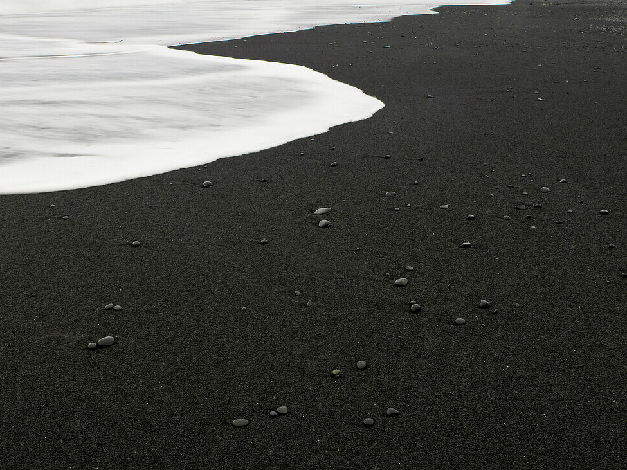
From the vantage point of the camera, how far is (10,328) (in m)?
2.65

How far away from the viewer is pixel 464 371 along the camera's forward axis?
243 cm

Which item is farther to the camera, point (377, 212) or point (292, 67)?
point (292, 67)

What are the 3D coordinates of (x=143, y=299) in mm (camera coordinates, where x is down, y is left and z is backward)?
(314, 824, -2915)

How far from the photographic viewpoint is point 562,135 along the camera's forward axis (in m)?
5.72

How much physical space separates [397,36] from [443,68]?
3.98 m

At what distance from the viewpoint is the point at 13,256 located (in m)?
3.29

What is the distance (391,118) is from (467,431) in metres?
4.69

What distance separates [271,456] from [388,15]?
1782cm

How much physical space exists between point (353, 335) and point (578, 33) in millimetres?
12829

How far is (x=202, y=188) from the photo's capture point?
4.42m

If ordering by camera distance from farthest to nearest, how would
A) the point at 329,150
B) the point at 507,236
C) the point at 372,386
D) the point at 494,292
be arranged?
the point at 329,150, the point at 507,236, the point at 494,292, the point at 372,386

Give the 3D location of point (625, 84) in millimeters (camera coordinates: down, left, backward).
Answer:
(-1970, -4081, -7990)

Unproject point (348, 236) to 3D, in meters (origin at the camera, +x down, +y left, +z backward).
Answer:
(0.01, -0.21, -3.64)

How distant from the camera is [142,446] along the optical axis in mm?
2044

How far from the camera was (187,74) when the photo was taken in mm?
8902

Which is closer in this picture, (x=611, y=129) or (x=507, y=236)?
(x=507, y=236)

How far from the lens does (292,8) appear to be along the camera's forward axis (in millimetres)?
21616

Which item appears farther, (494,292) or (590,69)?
(590,69)

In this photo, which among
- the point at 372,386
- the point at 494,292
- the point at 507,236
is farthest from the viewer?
the point at 507,236

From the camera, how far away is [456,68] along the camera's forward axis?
30.2 ft

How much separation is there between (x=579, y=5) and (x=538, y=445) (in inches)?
895

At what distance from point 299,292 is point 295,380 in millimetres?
694
